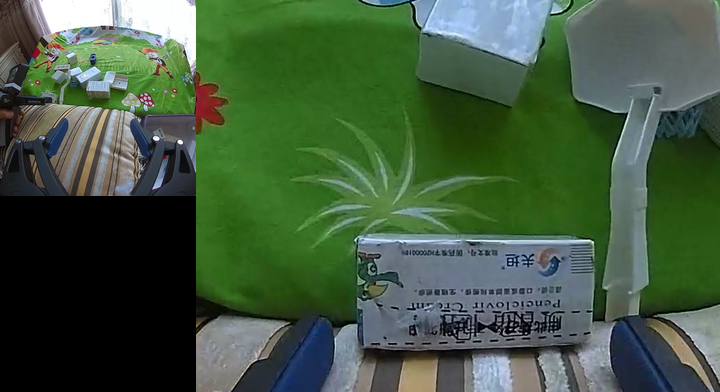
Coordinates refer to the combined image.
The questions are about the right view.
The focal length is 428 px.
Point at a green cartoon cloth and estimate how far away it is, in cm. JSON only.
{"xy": [214, 57], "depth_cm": 15.8}
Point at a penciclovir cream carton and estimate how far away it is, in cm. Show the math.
Pixel: (475, 288)
Opposite edges: (357, 292), (593, 295)
Size in the image = sqrt((593 - 357)**2 + (295 - 292)**2) = 236 px
Physical size ~ 7.1 cm
Depth = focal length * physical size / size in the image = 428 * 7.1 / 236 = 12.9 cm
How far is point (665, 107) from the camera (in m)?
0.14
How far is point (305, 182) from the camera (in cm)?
15.1
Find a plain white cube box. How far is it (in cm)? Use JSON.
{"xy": [484, 29], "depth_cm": 13.7}
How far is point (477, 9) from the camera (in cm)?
13.9
